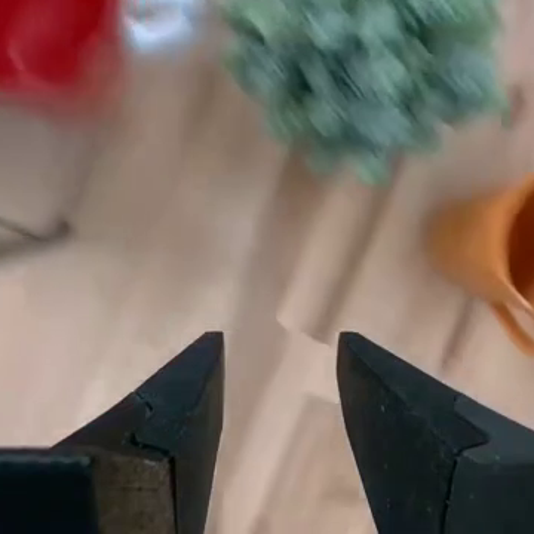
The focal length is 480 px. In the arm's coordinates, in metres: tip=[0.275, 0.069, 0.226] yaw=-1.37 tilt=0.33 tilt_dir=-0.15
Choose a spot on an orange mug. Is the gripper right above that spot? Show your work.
Orange mug: pixel (531, 242)
Going straight down, the gripper lands at: (221, 283)
Error right in the image ~ 0.227 m
Error up in the image ~ 0.028 m
Image right, in the arm's axes = (cos(yaw), sin(yaw)) = (cos(-1.37), sin(-1.37)) = (0.199, -0.980)
Image up, in the arm's axes = (-sin(yaw), cos(yaw)) = (0.980, 0.199)
Move = error right * image right + error up * image up = 0.227 * (0.199, -0.980) + 0.028 * (0.980, 0.199) = (0.073, -0.217) m
New position = tip + move = (0.275, 0.069) + (0.073, -0.217) = (0.348, -0.148) m
Length of the move = sqrt(0.073**2 + (-0.217)**2) = 0.229 m
Lined up (within 0.02 m)? 0.229 >= 0.02, so no
